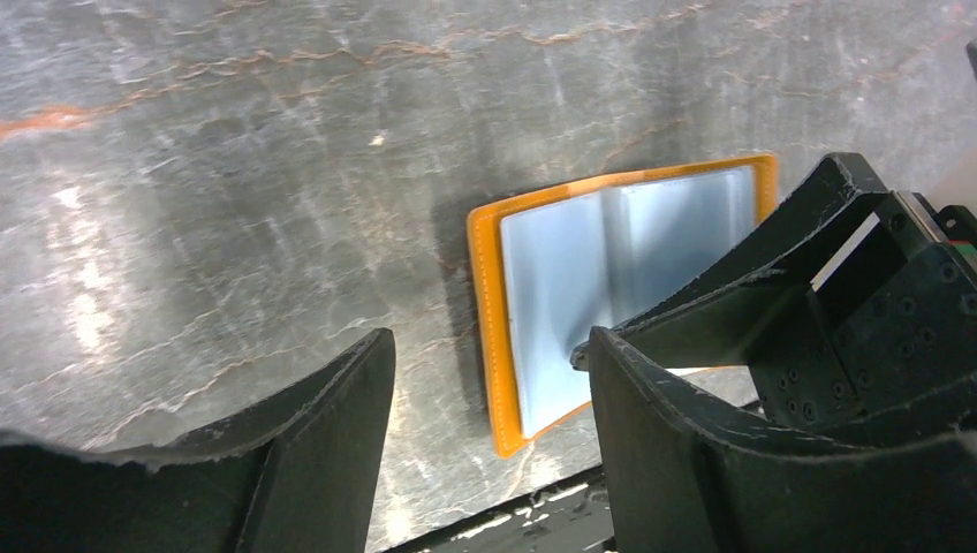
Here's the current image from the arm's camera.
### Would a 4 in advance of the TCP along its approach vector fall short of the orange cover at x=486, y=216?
no

